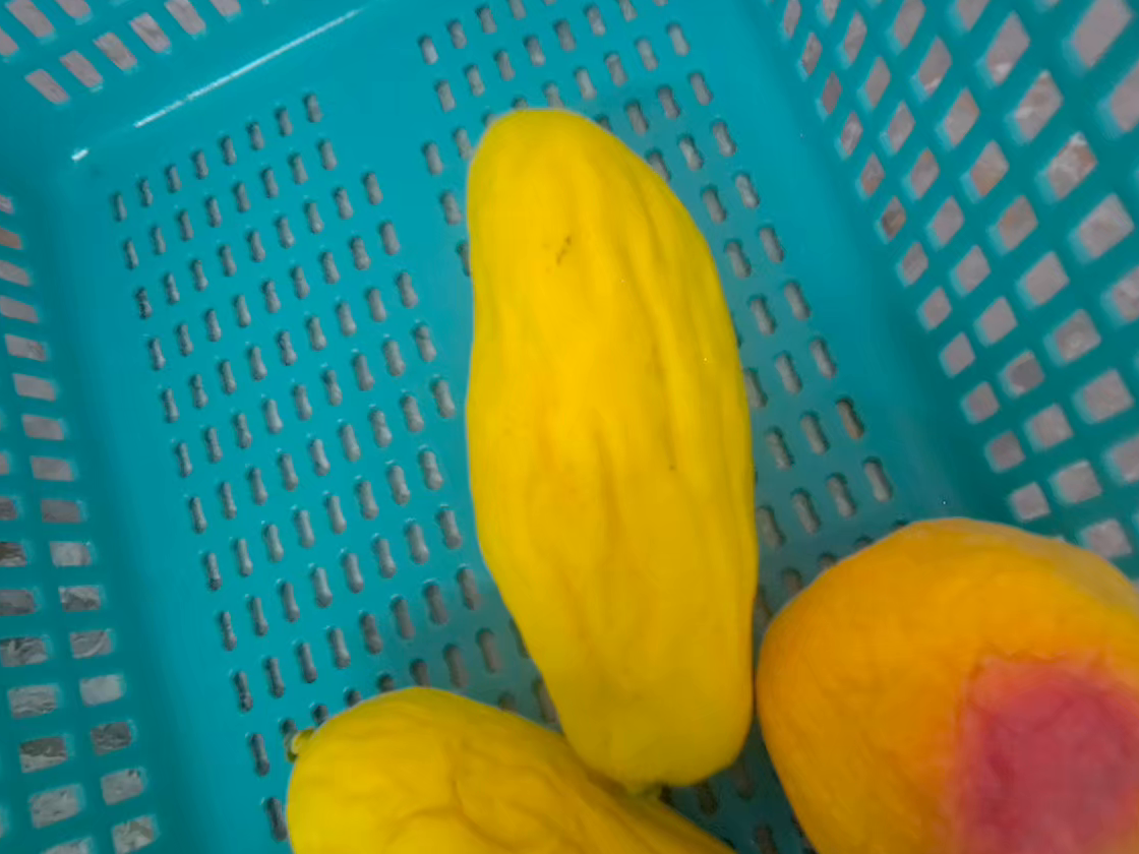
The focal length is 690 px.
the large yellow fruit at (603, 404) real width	5.6 centimetres
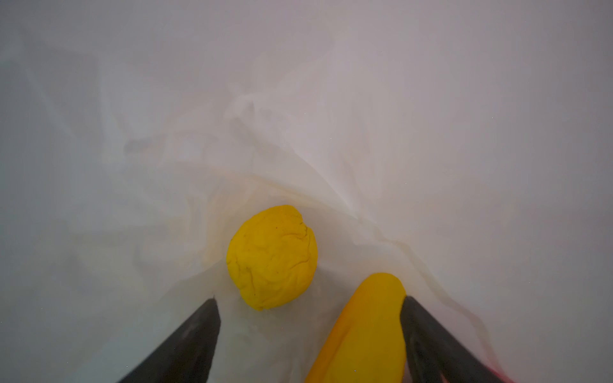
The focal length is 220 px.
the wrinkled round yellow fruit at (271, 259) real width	6.7 centimetres
